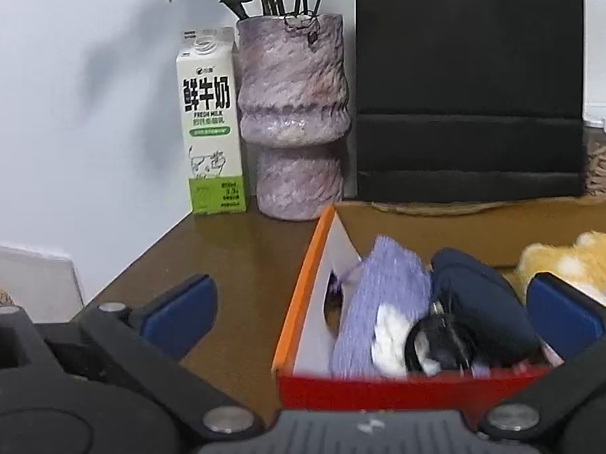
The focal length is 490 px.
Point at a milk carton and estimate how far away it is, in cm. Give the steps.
Location: (211, 139)
Endpoints: (203, 29), (217, 213)
Size in pixels = √((217 - 203)² + (213 - 29)²) = 185 px
True size ≈ 23.7 cm
Depth = focal length · true size / size in pixels = 490 · 23.7 / 185 = 62.8 cm
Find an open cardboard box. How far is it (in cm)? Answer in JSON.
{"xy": [311, 263], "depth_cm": 31.6}
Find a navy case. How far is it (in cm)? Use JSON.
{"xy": [475, 295], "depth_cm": 28.4}
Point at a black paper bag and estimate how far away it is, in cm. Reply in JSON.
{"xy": [468, 67], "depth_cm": 51.9}
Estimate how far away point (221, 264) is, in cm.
47.3
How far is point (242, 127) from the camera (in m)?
0.564
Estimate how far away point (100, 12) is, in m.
0.667
